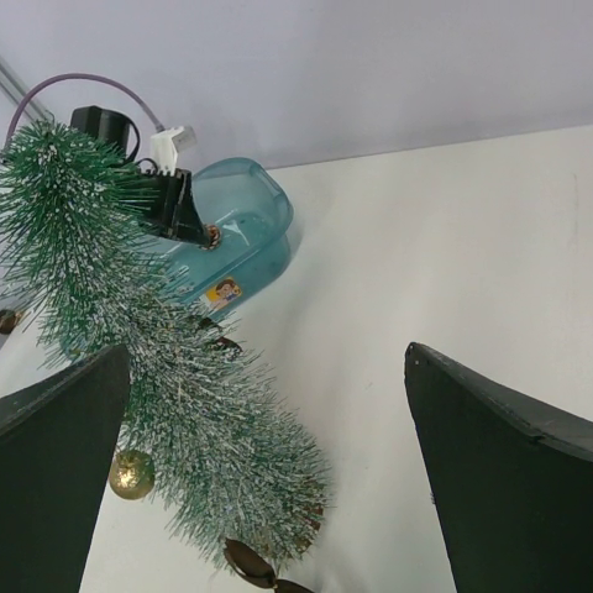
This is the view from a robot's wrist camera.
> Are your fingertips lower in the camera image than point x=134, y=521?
No.
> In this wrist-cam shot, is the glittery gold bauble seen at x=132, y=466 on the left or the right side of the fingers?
The lateral correction needed for the glittery gold bauble seen at x=132, y=466 is to the left.
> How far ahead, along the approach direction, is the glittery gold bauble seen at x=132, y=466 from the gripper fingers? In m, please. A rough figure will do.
The gripper's remaining advance to be level with the glittery gold bauble seen at x=132, y=466 is 0.05 m.
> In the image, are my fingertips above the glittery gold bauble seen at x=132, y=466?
Yes.
